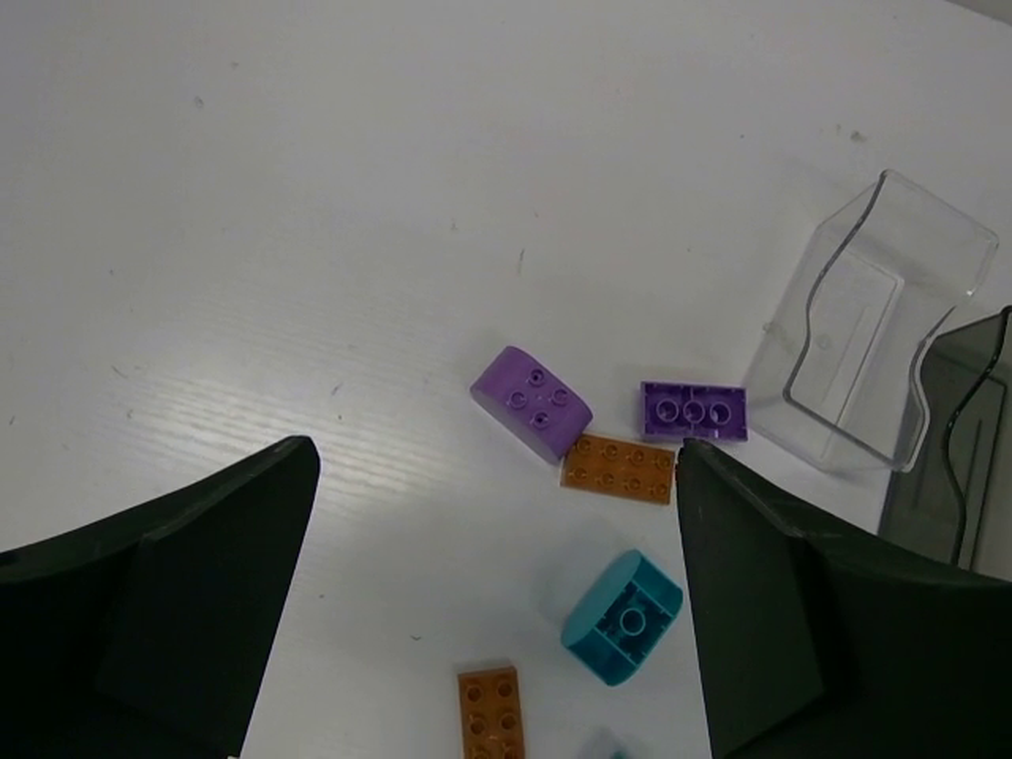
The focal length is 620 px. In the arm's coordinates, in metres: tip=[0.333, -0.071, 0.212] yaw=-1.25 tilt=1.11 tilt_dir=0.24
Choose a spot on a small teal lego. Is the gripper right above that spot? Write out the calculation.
Small teal lego: pixel (623, 615)
Going straight down, the gripper lands at: (434, 493)
Offset right in the image ≈ 0.094 m
Offset up in the image ≈ -0.061 m
Image right, in the arm's axes = (cos(yaw), sin(yaw)) = (cos(-1.25), sin(-1.25)) = (0.315, -0.949)
Image up, in the arm's axes = (-sin(yaw), cos(yaw)) = (0.949, 0.315)
Move = offset right · image right + offset up · image up = 0.094 · (0.315, -0.949) + (-0.061) · (0.949, 0.315) = (-0.028, -0.108) m
Target = tip + move = (0.333, -0.071) + (-0.028, -0.108) = (0.305, -0.179) m
Length of the move = √((-0.028)² + (-0.108)²) = 0.112 m
Lined up (within 0.02 m)? 0.112 ≥ 0.02, so no
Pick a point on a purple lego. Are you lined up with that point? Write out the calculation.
Purple lego: pixel (517, 391)
Going straight down, the gripper lands at: (434, 493)
Offset right in the image ≈ 0.039 m
Offset up in the image ≈ 0.050 m
Image right, in the arm's axes = (cos(yaw), sin(yaw)) = (cos(-1.25), sin(-1.25)) = (0.315, -0.949)
Image up, in the arm's axes = (-sin(yaw), cos(yaw)) = (0.949, 0.315)
Move = offset right · image right + offset up · image up = 0.039 · (0.315, -0.949) + 0.050 · (0.949, 0.315) = (0.060, -0.021) m
Target = tip + move = (0.333, -0.071) + (0.060, -0.021) = (0.393, -0.092) m
Length of the move = √(0.060² + (-0.021)²) = 0.064 m
Lined up (within 0.02 m)? 0.064 ≥ 0.02, so no
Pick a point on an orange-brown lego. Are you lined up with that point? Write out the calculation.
Orange-brown lego: pixel (603, 465)
Going straight down, the gripper lands at: (434, 493)
Offset right in the image ≈ 0.094 m
Offset up in the image ≈ 0.017 m
Image right, in the arm's axes = (cos(yaw), sin(yaw)) = (cos(-1.25), sin(-1.25)) = (0.315, -0.949)
Image up, in the arm's axes = (-sin(yaw), cos(yaw)) = (0.949, 0.315)
Move = offset right · image right + offset up · image up = 0.094 · (0.315, -0.949) + 0.017 · (0.949, 0.315) = (0.046, -0.084) m
Target = tip + move = (0.333, -0.071) + (0.046, -0.084) = (0.379, -0.155) m
Length of the move = √(0.046² + (-0.084)²) = 0.096 m
Lined up (within 0.02 m)? 0.096 ≥ 0.02, so no
